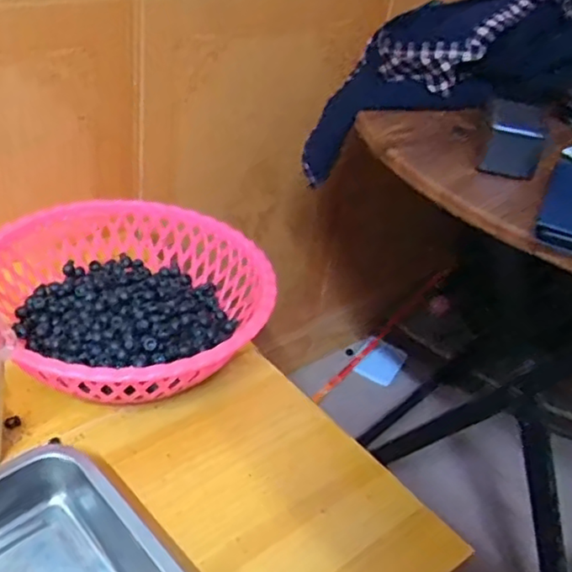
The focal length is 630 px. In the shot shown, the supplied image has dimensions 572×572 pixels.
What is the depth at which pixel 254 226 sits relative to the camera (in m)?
1.084

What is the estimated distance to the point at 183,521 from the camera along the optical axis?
530 millimetres

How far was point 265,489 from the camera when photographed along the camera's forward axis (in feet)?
1.873

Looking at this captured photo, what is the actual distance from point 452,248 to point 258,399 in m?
0.923

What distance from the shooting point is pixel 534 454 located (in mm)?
890

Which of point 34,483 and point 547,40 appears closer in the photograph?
point 34,483

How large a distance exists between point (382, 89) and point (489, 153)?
0.740 ft

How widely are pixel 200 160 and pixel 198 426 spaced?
438 millimetres

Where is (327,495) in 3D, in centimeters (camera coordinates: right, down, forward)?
(3.6, 18.8, 57.3)

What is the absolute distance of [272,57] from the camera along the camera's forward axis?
3.000 ft

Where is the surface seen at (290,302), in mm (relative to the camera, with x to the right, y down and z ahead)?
(6, 34, 1290)

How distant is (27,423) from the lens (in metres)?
0.581

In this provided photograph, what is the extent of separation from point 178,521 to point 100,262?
344 mm

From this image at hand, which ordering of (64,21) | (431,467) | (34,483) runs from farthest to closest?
(431,467) > (64,21) > (34,483)

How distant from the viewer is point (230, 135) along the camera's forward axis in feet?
3.060

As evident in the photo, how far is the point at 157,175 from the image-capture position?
87.5 cm

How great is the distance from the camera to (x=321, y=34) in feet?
3.111

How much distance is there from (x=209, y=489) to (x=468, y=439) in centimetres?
89.3

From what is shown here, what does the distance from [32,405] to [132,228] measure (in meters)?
0.255

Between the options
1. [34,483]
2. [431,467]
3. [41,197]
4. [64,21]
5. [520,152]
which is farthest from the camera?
[431,467]

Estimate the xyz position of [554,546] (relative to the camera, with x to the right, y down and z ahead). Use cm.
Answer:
(37.0, 36.3, 92.3)

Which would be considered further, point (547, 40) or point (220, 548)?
point (547, 40)

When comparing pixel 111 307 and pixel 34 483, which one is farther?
pixel 111 307
